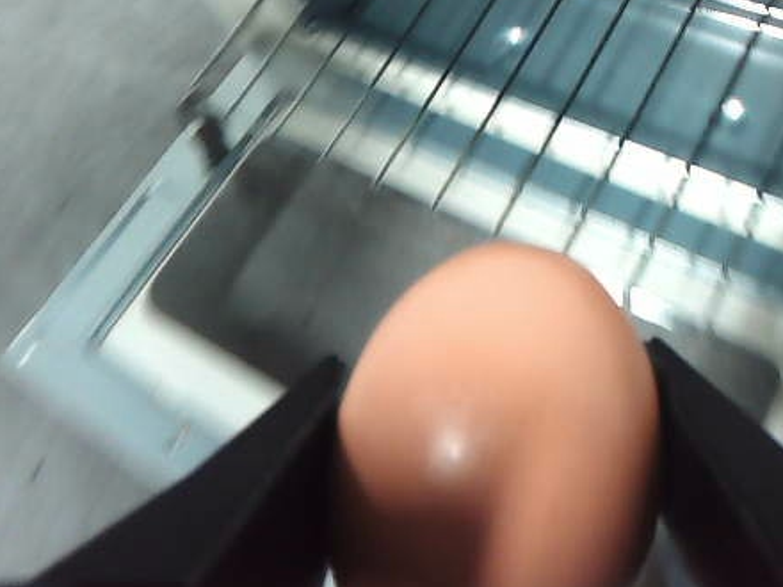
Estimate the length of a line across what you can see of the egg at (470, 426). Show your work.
Actual size: about 3.7 cm
Edge pixels: (339, 426), (657, 426)
Size in the image = 657 - 339 = 318 px
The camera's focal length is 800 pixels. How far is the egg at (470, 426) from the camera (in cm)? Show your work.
Distance from the camera = focal length * actual size / size in the image = 800 * 3.7 / 318 = 9.3 cm
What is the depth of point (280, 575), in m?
0.087
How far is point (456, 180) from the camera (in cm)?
35.6
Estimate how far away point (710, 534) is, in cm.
8.4
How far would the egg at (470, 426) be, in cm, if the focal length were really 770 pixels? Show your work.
Distance from the camera = focal length * actual size / size in the image = 770 * 3.7 / 318 = 9.0 cm
